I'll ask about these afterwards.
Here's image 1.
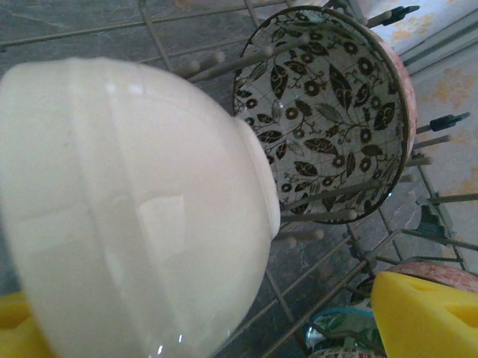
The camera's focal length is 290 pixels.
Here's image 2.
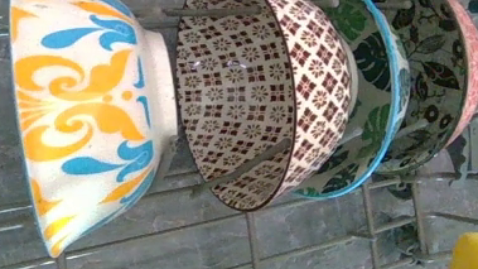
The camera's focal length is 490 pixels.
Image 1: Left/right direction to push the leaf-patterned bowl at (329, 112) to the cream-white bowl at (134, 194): left.
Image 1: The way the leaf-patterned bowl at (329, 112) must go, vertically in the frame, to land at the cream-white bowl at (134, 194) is down.
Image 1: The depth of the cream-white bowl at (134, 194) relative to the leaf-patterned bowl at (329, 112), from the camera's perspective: closer.
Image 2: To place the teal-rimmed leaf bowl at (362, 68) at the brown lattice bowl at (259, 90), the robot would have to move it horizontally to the left in the image.
